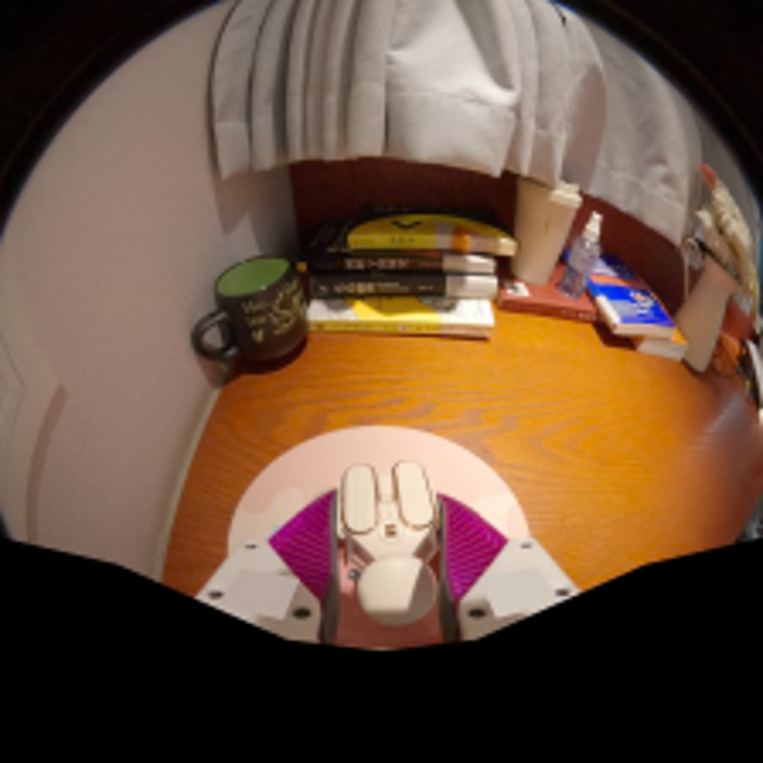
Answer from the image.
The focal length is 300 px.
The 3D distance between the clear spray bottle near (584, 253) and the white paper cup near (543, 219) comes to seven centimetres.
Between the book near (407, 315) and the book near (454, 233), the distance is twelve centimetres.
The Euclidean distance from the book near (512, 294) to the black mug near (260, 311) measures thirty centimetres.
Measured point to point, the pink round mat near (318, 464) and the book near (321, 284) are twenty-one centimetres apart.
